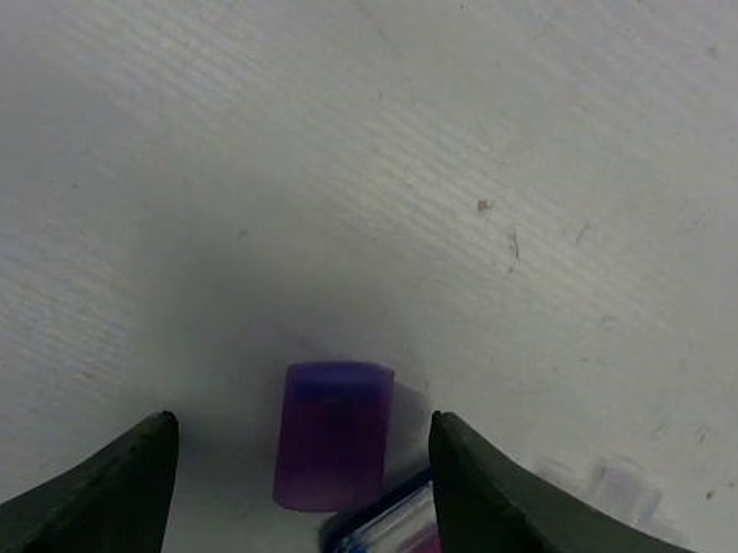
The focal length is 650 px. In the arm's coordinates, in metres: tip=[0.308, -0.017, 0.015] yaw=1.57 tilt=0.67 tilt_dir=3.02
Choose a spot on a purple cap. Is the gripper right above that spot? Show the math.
Purple cap: pixel (335, 404)
Where the gripper would land: (312, 429)
Error right in the image: about 0.005 m
Error up in the image: about 0.006 m
Image right, in the arm's axes = (cos(yaw), sin(yaw)) = (cos(1.57), sin(1.57)) = (0.001, 1.000)
Image up, in the arm's axes = (-sin(yaw), cos(yaw)) = (-1.000, 0.001)
Move = error right * image right + error up * image up = 0.005 * (0.001, 1.000) + 0.006 * (-1.000, 0.001) = (-0.006, 0.005) m
Target = tip + move = (0.308, -0.017) + (-0.006, 0.005) = (0.302, -0.012) m
Length of the move = sqrt((-0.006)^2 + 0.005^2) = 0.008 m
Lined up (within 0.02 m)? 0.008 < 0.02, so yes
